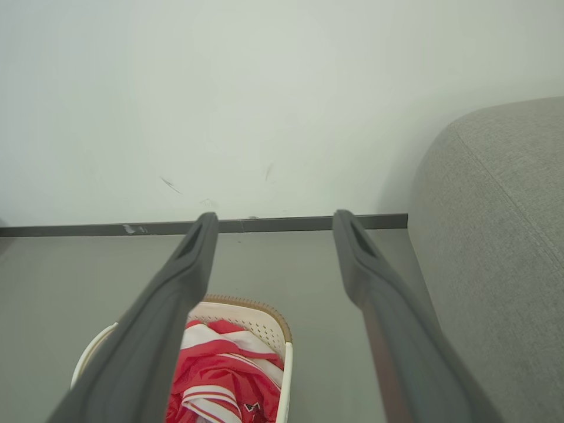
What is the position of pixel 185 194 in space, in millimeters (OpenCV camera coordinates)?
(-248, -45, 727)

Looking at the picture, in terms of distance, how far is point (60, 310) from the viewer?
0.670 m

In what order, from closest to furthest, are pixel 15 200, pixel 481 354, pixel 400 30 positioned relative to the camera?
pixel 481 354 < pixel 400 30 < pixel 15 200

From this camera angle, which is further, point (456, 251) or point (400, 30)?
point (400, 30)

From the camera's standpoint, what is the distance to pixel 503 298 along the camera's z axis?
0.274 metres

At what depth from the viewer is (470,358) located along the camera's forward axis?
0.319 metres

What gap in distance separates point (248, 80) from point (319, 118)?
151mm

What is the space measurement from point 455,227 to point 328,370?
321 mm

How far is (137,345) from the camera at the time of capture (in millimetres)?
61

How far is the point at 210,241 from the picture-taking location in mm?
94

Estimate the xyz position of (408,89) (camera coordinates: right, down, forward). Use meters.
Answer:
(0.216, -0.211, 0.507)

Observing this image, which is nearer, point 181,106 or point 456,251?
point 456,251

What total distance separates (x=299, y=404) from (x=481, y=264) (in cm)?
35.3

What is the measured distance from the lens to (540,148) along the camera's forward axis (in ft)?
1.031

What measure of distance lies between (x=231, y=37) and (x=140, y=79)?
0.665ft

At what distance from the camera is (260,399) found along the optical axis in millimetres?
429

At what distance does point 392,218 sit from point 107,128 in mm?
695

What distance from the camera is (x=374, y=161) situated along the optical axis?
0.609 m

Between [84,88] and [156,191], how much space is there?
0.280m

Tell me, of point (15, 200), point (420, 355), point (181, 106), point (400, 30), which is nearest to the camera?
point (420, 355)

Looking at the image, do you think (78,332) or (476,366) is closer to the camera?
(476,366)

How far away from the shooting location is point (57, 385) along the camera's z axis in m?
0.528

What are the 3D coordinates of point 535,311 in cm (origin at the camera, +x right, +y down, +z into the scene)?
(20.5, 8.1, 24.2)
